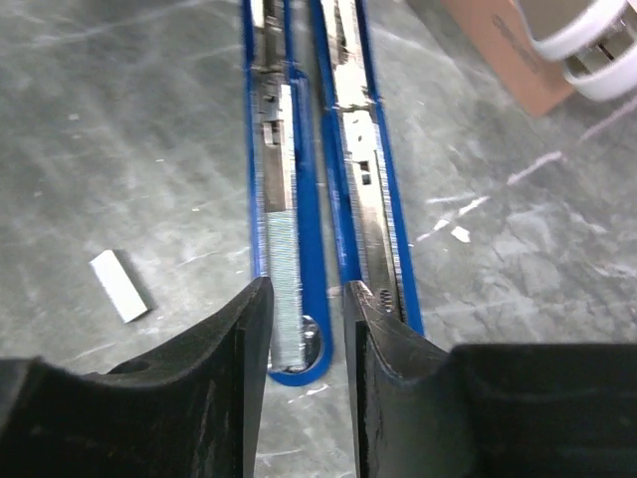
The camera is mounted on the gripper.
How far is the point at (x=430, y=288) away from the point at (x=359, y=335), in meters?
0.124 m

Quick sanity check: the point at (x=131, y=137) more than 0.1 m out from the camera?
yes

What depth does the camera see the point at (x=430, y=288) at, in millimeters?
209 mm

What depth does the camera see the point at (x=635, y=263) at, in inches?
8.0 in

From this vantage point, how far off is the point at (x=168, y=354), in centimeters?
8.5 cm

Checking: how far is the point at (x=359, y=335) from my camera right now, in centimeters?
9.4 cm

